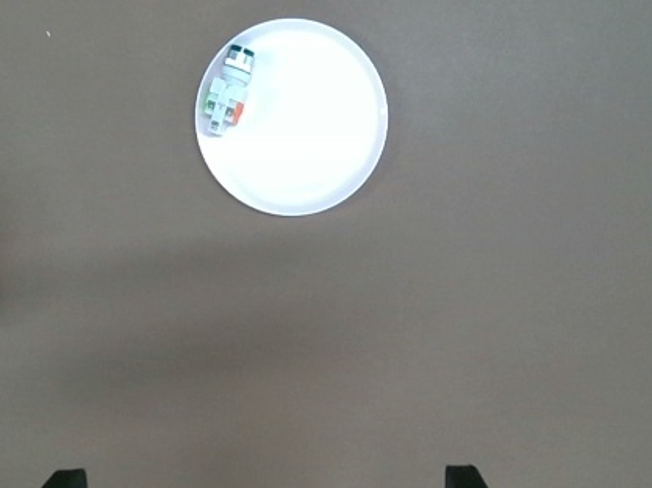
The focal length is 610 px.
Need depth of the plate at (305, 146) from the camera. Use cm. roughly 59.6 centimetres
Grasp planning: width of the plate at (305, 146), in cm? roughly 18.2 centimetres
